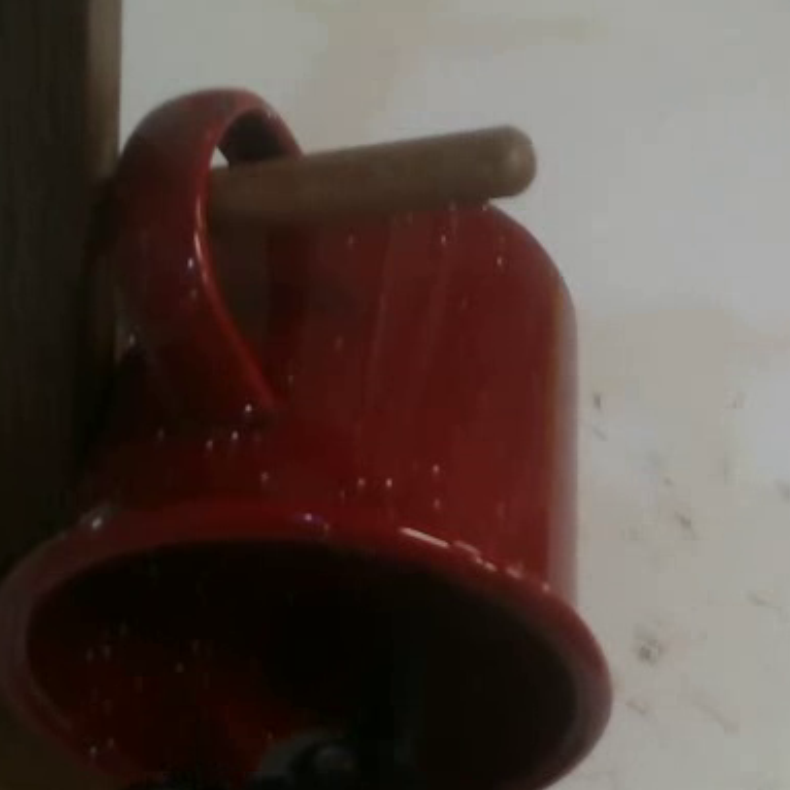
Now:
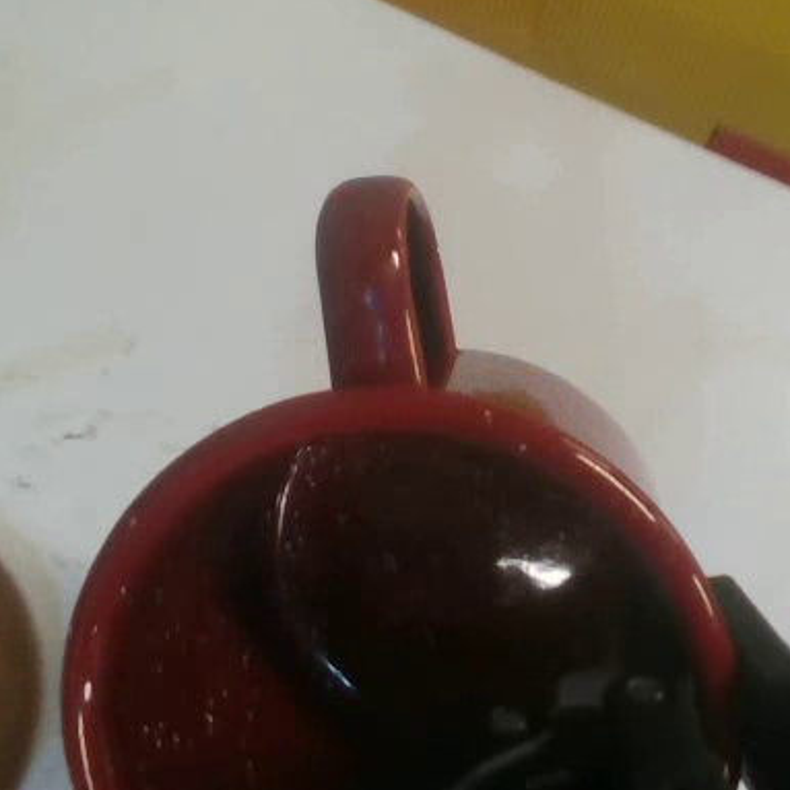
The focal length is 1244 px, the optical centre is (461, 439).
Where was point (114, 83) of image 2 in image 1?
[528, 7]
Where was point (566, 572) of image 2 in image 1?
out of view
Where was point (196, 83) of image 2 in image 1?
[616, 33]
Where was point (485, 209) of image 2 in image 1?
out of view
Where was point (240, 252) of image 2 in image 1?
[643, 212]
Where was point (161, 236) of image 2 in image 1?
[558, 170]
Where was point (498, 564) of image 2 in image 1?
out of view
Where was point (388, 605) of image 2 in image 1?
out of view
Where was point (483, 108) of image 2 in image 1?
out of view
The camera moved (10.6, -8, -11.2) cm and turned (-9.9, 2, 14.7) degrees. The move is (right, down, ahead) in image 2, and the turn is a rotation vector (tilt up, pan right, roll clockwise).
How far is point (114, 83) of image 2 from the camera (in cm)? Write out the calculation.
Match in image 1: (528, 7)
Lens distortion: small
Without the rotation = (528, 7) rotated by (9.9, -2, -14.7) degrees = (339, -247)
Shift in y = -247 - 83 = -330 px
Pixels from centre = -247 - 439 = -686 px
Depth = (focal length · move down - pixels from centre · move ahead) / shift = (1244 · (-8) - (-686) · (-11.2)) / (-330) = (-9952 - 7683.2) / (-330) = -17635.2 / (-330) = 53.4 cm
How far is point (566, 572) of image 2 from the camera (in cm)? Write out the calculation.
Match in image 1: out of view, so can't triangulate
Depth ≈ 20.6 cm
